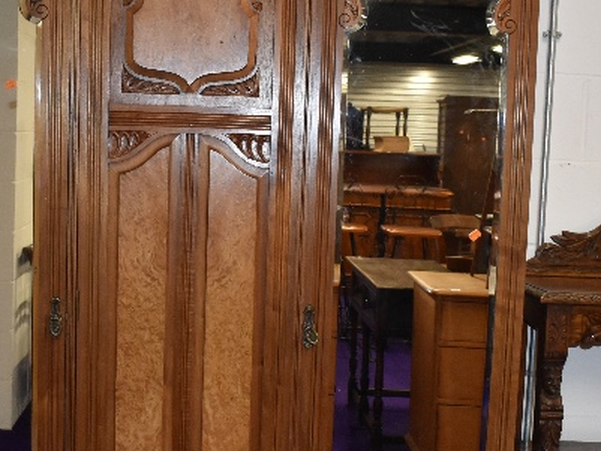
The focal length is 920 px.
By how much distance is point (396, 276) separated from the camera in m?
2.21

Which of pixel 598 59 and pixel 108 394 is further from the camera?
pixel 598 59

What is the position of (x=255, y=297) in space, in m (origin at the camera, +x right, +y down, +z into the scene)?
(-0.11, 0.17, 2.11)

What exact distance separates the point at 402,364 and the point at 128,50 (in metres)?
0.99

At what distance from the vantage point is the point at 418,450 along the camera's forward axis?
7.33ft

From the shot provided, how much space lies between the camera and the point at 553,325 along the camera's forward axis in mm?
2172

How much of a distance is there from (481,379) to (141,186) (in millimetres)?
918

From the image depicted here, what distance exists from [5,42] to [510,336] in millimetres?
1333

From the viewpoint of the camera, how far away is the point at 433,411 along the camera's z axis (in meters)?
2.22

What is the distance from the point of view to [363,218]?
214 cm

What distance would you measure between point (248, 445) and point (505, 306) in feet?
2.23

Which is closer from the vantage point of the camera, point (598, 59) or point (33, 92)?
point (33, 92)

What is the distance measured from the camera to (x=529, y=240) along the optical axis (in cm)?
257

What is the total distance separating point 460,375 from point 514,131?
0.58 meters

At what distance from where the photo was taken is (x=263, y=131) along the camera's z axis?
81.8 inches

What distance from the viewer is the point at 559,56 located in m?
2.54

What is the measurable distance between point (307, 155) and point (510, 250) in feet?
1.69

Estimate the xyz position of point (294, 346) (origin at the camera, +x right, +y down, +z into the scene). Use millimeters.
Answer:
(-15, 281, 2113)

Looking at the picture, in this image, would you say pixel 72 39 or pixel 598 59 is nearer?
pixel 72 39

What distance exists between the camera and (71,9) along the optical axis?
2.04 metres

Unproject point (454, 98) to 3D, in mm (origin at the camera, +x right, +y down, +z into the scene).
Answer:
(346, -286, 2123)
